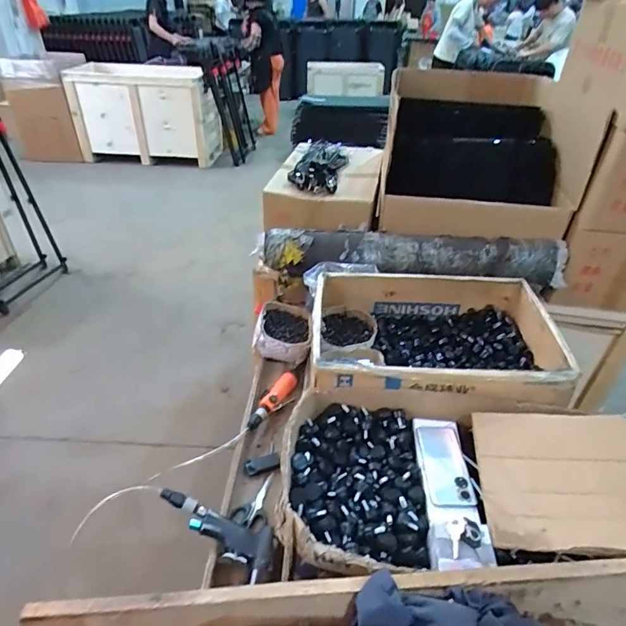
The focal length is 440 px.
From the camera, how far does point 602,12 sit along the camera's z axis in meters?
1.126

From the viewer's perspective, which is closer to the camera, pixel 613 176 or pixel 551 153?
pixel 613 176

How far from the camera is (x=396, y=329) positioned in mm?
1130

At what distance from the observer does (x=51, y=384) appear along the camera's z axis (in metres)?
1.966

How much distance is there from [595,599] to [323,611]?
1.167ft

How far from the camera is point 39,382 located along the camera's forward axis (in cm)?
196.3

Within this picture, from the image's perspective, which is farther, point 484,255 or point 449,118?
point 449,118

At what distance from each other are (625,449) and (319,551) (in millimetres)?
523

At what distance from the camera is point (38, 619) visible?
1.653 feet

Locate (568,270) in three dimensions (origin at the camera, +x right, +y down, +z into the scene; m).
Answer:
(0.743, -0.124, 1.282)

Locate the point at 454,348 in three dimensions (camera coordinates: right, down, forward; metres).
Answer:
(0.344, 0.085, 1.073)

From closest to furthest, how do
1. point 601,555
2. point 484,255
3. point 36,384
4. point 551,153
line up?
point 601,555 → point 484,255 → point 551,153 → point 36,384

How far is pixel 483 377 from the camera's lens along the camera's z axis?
33.06 inches

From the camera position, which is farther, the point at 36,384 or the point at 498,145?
the point at 36,384

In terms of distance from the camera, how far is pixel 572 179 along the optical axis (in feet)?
3.975

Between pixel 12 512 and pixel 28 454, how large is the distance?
0.706 ft

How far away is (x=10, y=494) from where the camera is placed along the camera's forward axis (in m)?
1.576

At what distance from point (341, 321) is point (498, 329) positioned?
0.387 meters

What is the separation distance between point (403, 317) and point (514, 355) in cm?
28.0

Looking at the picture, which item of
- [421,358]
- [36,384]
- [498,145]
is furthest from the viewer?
[36,384]

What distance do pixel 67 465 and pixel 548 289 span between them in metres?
1.775

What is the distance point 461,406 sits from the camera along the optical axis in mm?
851

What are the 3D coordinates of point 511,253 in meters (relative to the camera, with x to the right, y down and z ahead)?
(0.546, -0.163, 1.215)
